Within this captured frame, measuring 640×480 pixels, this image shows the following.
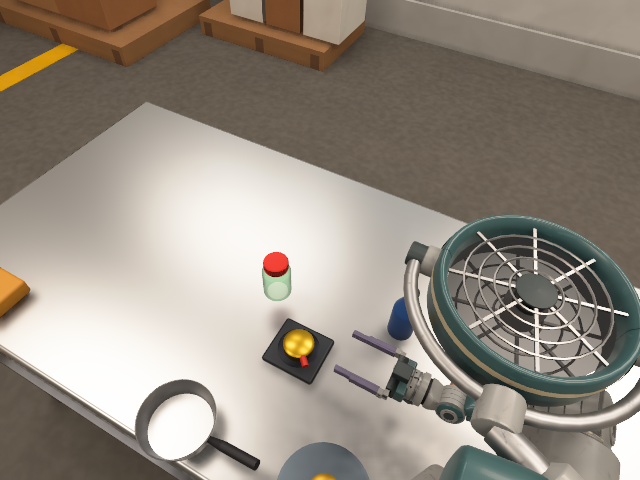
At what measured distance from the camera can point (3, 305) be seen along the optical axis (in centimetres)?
113.0

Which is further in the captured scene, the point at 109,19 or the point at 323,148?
the point at 109,19

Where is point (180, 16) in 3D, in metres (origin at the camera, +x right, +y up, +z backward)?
(-1.191, 1.907, -3.801)

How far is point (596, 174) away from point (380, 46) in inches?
80.38

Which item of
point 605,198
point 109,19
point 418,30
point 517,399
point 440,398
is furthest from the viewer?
point 418,30

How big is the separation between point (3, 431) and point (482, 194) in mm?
2660

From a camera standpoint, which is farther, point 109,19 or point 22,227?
point 109,19

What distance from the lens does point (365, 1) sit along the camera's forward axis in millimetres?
3637

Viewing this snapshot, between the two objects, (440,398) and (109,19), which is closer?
(440,398)

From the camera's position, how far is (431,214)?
1432 mm

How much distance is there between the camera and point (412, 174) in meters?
2.827

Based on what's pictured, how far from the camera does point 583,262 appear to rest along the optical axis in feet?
1.823

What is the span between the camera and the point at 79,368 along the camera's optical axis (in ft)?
3.491

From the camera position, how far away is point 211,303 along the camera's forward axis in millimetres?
1192

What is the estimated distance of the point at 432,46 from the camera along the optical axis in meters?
3.914

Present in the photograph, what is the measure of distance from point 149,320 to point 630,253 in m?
2.540

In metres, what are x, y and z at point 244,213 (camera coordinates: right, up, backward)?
(-0.238, 0.084, -1.405)

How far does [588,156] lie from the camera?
3009mm

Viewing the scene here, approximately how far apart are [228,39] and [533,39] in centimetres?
249.4

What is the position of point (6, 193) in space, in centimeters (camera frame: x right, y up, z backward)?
(-182.3, 27.0, -259.0)

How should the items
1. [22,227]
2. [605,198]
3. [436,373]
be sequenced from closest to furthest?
[436,373], [22,227], [605,198]

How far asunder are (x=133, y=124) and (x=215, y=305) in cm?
88.6

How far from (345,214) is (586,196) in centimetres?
207.0
